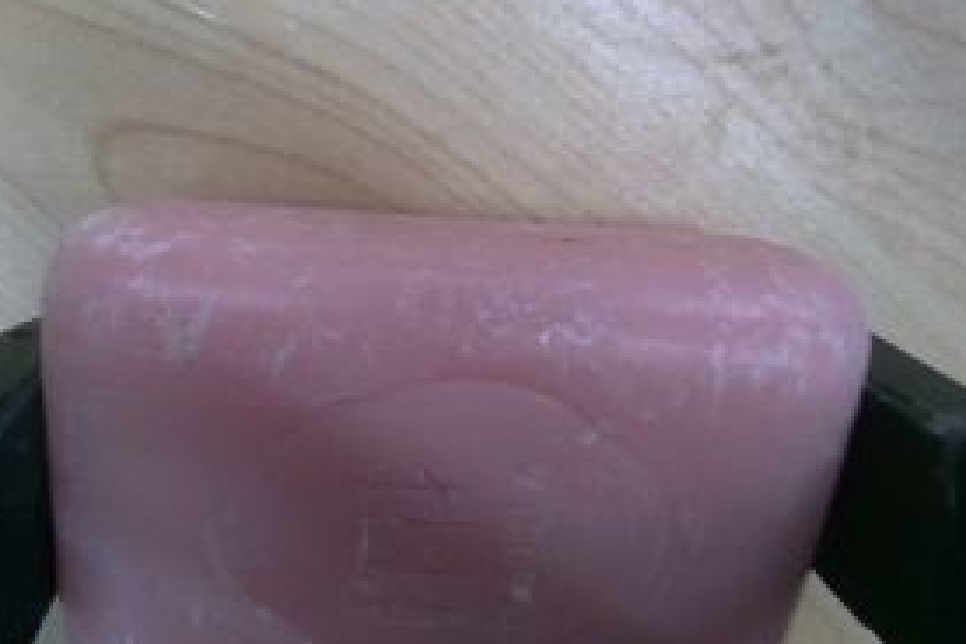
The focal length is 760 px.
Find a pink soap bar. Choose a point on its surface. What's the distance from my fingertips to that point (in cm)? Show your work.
Where the fingertips would meet: pixel (440, 365), depth ≈ 11.2 cm
Pink soap bar: pixel (449, 442), depth ≈ 6.4 cm
Ahead = object depth − fingertip depth = 6.4 − 11.2 = -4.8 cm
Right of the fingertips ≈ -0.3 cm
Down from the fingertips ≈ 0.4 cm
Total distance = √(ahead² + right² + down²) = √((-4.8)² + (-0.3)² + 0.4²) = 4.8 cm
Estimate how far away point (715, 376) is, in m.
0.063
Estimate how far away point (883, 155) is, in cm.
9.0
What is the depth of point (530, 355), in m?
0.062
